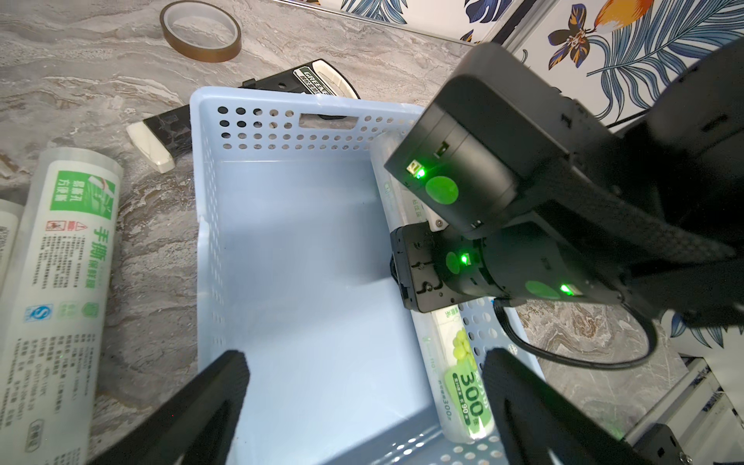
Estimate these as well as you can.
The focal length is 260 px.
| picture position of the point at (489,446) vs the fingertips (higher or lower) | lower |
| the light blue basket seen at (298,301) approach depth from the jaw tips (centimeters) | 13.1 |
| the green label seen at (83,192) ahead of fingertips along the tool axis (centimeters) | 11.6 |
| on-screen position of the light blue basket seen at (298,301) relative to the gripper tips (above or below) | above |
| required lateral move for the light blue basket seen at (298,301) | left |
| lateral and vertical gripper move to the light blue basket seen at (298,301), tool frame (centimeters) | left by 6.7; down by 9.2 |
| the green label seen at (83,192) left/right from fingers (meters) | left by 0.208 |
